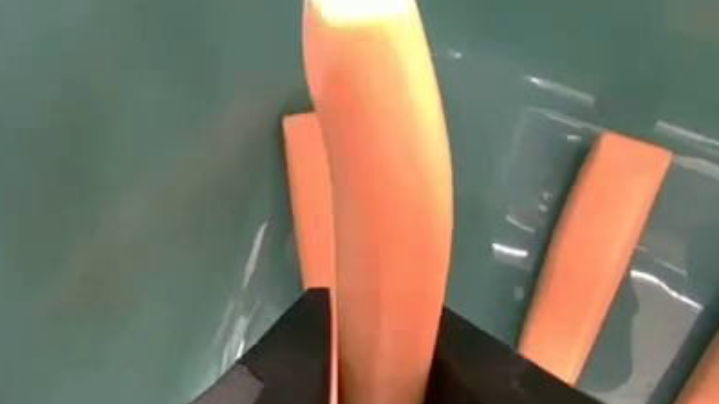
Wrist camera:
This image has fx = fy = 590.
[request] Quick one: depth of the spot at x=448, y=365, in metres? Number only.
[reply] 0.078
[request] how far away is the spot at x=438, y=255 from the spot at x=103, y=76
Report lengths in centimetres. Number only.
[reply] 6.3
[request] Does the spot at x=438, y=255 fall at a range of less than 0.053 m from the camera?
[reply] No
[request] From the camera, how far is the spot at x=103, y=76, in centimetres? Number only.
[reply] 9.5
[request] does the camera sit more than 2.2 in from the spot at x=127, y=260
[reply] Yes
